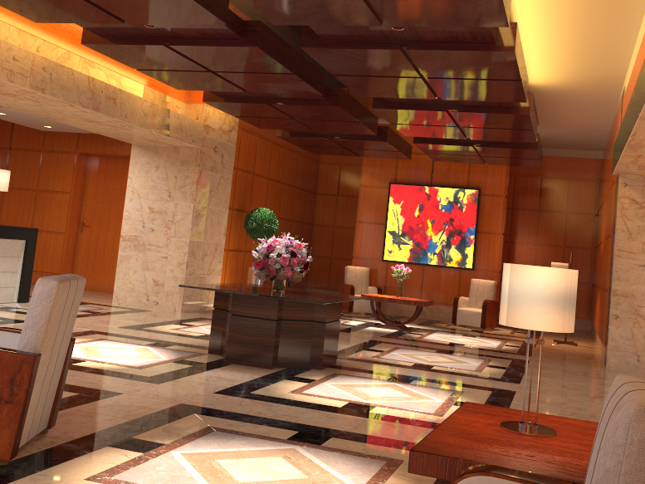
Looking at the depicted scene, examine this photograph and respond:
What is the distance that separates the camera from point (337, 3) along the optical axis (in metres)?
5.96

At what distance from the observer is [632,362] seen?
397 inches

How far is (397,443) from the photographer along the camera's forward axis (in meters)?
5.06

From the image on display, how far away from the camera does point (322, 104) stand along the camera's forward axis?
410 inches

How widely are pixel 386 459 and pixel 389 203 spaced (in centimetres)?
1162

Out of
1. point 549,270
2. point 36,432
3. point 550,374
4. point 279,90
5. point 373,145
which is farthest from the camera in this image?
point 373,145

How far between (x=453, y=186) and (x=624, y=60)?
20.8ft

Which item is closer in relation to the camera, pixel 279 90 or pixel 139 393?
pixel 139 393

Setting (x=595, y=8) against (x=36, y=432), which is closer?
(x=36, y=432)

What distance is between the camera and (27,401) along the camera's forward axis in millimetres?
3935

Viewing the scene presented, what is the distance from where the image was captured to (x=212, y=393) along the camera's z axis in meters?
6.18

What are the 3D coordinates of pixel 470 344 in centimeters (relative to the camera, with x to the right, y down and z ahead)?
(234, 161, 1167)

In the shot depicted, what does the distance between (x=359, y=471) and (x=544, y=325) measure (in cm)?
169

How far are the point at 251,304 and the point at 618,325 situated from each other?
5468mm

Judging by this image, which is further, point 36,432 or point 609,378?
point 609,378

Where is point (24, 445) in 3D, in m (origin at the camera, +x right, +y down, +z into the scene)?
(-1.66, 1.13, 4.31)

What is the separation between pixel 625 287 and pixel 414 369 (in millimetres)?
3650

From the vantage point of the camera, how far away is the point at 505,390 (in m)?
7.60

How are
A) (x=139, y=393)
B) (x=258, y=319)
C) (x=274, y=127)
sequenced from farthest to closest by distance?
1. (x=274, y=127)
2. (x=258, y=319)
3. (x=139, y=393)

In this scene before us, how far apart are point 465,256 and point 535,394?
809 cm

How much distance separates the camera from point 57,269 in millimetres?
14665

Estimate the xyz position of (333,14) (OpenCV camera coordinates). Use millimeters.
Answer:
(92, -1970, 6256)

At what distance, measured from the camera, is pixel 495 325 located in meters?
14.6
